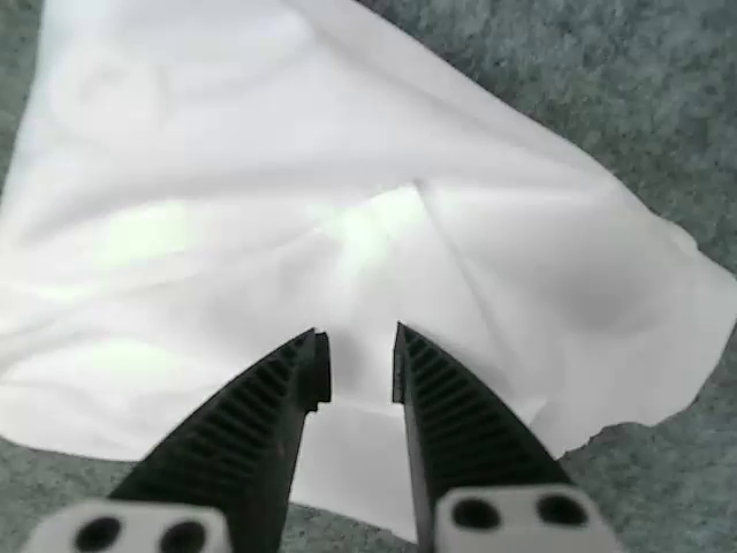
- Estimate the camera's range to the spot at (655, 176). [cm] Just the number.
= 13.9
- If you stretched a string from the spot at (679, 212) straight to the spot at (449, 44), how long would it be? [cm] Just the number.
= 7.8
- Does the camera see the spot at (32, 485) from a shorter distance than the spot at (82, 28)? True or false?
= false
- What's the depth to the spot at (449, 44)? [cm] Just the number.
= 12.7
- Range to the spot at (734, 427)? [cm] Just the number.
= 17.8
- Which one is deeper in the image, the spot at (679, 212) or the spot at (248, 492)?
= spot at (679, 212)
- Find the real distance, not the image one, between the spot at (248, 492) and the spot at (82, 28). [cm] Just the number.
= 11.0
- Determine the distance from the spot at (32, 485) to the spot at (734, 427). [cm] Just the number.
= 26.9
